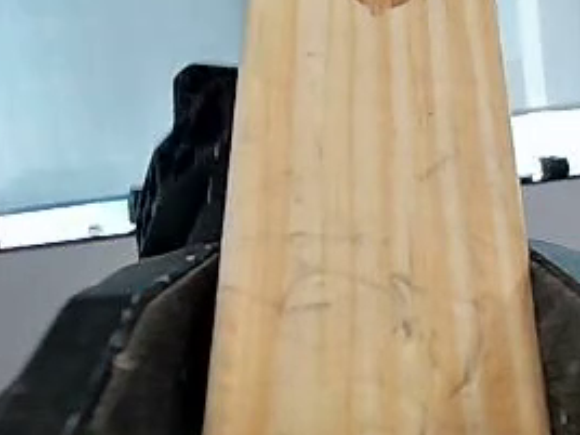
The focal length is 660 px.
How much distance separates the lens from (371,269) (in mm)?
78

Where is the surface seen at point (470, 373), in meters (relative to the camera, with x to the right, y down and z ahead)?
(0.020, 0.018, 0.072)

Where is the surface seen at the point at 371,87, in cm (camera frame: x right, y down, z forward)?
(1.1, -1.8, 9.0)

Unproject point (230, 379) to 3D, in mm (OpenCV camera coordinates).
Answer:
(-7, 18, 74)

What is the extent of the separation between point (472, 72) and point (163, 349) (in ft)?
0.181

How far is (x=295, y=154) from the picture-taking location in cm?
8.7

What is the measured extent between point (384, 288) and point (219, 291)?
20 millimetres

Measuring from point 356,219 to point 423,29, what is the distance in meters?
0.031

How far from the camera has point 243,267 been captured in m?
0.080

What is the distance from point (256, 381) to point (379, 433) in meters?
0.015

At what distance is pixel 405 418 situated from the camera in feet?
0.227

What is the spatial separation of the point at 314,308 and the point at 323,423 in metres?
0.013

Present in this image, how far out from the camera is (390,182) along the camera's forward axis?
8.4cm

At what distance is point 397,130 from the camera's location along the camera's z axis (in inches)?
3.43

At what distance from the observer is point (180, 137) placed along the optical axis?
0.746 ft

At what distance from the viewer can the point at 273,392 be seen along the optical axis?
72 millimetres

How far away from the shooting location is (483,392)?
0.071m
